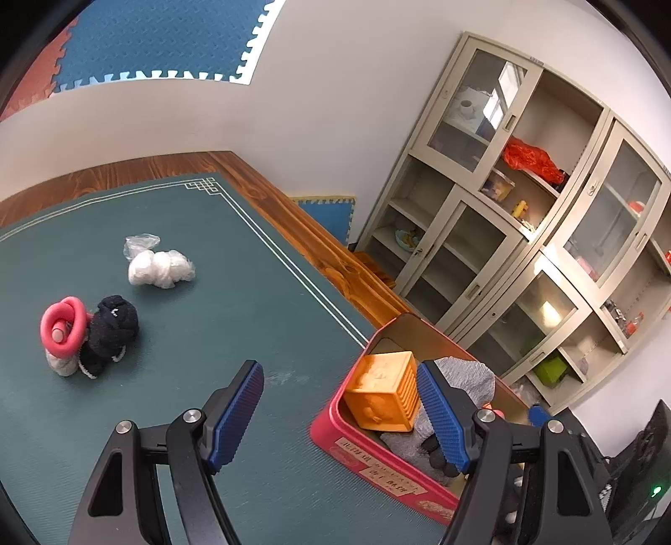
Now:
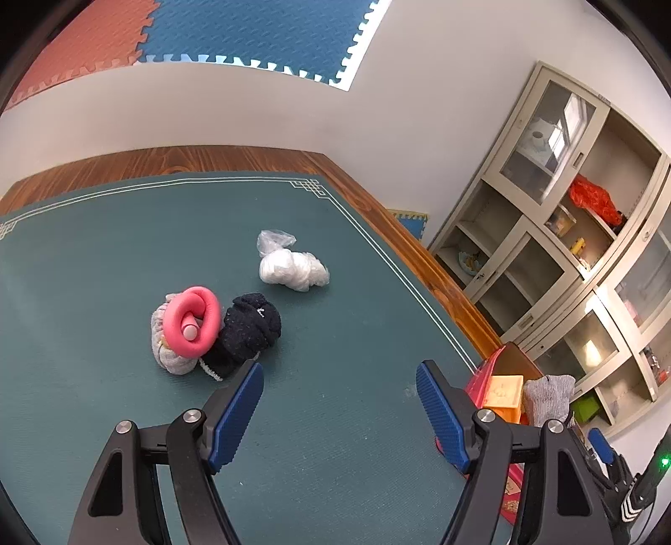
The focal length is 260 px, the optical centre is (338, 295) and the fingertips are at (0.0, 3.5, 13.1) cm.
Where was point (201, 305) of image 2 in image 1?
[71, 312]
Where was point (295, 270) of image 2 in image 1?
[155, 268]
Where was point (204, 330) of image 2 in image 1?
[71, 333]
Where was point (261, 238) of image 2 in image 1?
[126, 244]
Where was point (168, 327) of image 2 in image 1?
[42, 333]
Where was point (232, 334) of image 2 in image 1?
[92, 335]
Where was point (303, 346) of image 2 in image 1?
[164, 340]
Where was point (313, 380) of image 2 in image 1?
[168, 372]
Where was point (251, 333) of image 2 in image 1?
[104, 332]
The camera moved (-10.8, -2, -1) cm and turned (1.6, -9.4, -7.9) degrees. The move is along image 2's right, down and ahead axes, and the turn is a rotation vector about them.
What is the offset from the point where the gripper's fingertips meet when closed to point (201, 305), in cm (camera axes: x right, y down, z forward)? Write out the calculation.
Same point in image 1: (71, 312)
Lens distortion: too large to triangulate
Estimated depth ≈ 17.9 cm
Right of the camera ≈ -10.5 cm
Down from the camera ≈ 0.8 cm
From the fingertips = (right, down, depth) − fingertips = (-10.5, 0.8, 17.9) − (0.0, 3.5, 13.1) = (-10.5, -2.7, 4.8) cm
Between the fingers? no
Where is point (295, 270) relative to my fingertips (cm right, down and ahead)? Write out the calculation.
Same point in image 1: (155, 268)
Lens distortion: too large to triangulate
Estimated depth ≈ 26.6 cm
Right of the camera = (x − centre x) × depth / focal length = (295 − 338) × 26.6 / 260 = -4.4 cm
Down from the camera = (y − centre y) × depth / focal length = (270 − 295) × 26.6 / 260 = -2.6 cm
From the fingertips = (right, down, depth) − fingertips = (-4.4, -2.6, 26.6) − (0.0, 3.5, 13.1) = (-4.4, -6.1, 13.5) cm
Between the fingers? no
